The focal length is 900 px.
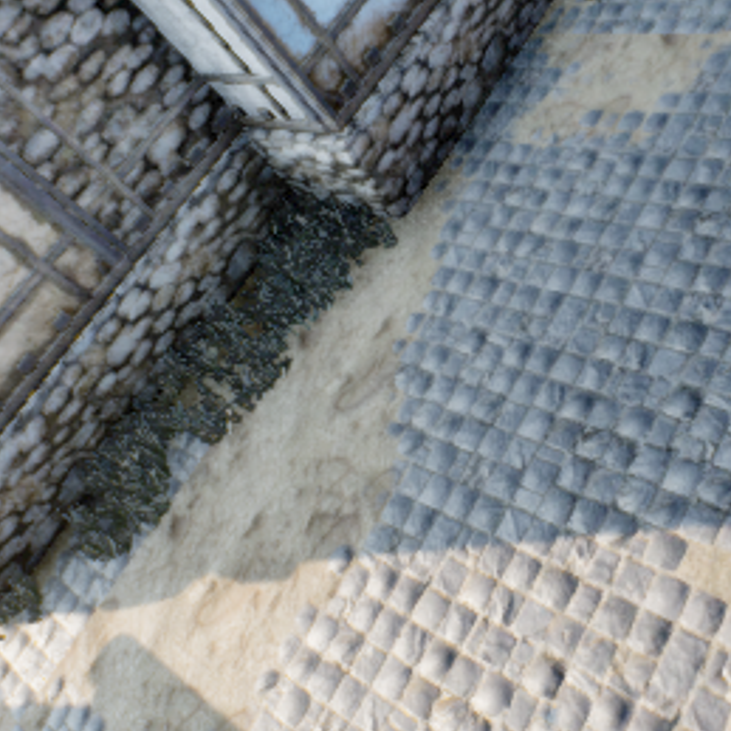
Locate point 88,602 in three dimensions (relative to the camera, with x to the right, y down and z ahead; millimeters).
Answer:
(-2301, 2021, 8449)

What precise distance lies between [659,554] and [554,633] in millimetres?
825

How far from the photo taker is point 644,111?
7.72 m

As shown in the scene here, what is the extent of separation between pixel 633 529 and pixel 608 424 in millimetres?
827

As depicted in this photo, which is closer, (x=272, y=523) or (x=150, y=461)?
(x=272, y=523)

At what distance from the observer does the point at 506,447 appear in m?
6.67

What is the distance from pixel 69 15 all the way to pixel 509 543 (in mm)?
5965

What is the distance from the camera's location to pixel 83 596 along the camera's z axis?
28.0 feet

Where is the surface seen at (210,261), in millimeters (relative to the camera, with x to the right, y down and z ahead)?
(-1499, -1095, 9514)

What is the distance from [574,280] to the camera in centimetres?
714

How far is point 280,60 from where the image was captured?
7893mm

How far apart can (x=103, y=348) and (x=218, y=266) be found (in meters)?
1.40

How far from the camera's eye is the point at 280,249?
31.8 ft

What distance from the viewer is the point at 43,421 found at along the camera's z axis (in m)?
8.86

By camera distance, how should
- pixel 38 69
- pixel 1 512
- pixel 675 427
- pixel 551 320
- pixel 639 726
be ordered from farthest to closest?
pixel 1 512
pixel 38 69
pixel 551 320
pixel 675 427
pixel 639 726

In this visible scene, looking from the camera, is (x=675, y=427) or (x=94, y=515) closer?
(x=675, y=427)

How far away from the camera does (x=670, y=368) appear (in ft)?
20.3

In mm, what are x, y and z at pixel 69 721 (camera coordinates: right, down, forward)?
(-2251, 2782, 7796)

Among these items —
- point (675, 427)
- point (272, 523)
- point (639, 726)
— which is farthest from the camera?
point (272, 523)

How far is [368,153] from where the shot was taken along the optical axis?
8.38 meters

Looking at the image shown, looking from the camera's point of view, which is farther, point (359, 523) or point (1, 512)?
point (1, 512)

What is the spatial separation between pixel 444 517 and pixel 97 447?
4.05 meters

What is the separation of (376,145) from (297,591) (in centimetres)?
403
